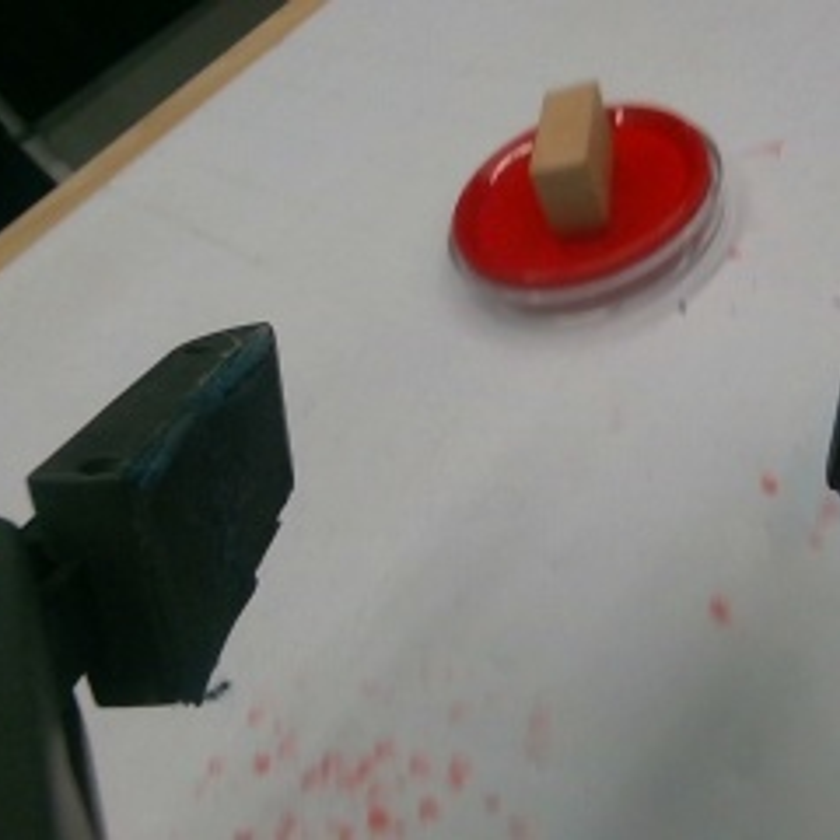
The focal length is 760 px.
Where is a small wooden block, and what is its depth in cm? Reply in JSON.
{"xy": [568, 148], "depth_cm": 18.8}
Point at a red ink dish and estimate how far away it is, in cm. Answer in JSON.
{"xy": [544, 271], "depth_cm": 19.9}
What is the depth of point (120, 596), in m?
0.073
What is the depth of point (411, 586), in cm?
17.4
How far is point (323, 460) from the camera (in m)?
0.207
